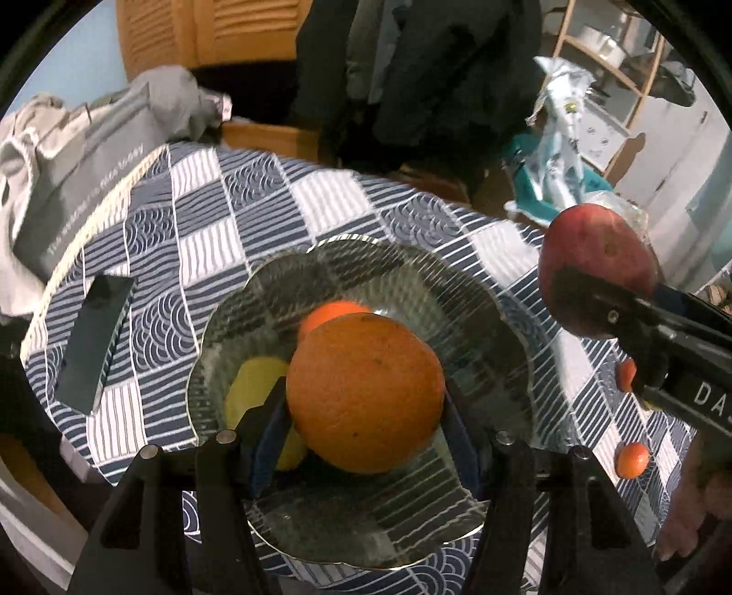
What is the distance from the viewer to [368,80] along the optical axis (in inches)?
15.50

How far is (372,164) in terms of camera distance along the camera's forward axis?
2.322 feet

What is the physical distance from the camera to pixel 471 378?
0.734ft

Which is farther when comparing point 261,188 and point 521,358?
point 261,188

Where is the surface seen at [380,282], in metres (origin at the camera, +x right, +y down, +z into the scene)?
(0.015, -0.024, 0.263)

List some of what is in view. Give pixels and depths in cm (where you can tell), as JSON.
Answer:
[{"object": "dark phone", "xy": [95, 348]}, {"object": "yellow fruit", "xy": [255, 394], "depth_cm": 15.7}, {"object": "clear glass plate", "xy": [485, 311]}]

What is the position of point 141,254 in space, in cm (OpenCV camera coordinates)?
(-26.0, -6.4, 24.8)

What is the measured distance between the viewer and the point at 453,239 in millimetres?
280

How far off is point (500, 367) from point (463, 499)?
0.372 feet

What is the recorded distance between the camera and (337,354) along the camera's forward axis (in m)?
0.092

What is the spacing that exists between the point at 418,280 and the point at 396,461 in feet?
0.611

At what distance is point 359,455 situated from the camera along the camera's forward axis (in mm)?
84

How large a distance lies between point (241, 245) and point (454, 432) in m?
0.262

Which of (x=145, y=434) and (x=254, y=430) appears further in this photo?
(x=145, y=434)

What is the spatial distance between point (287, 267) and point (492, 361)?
0.203 metres

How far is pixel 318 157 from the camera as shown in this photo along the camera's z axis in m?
0.680

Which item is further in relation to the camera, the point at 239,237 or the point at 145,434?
the point at 239,237

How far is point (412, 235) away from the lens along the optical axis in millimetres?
285
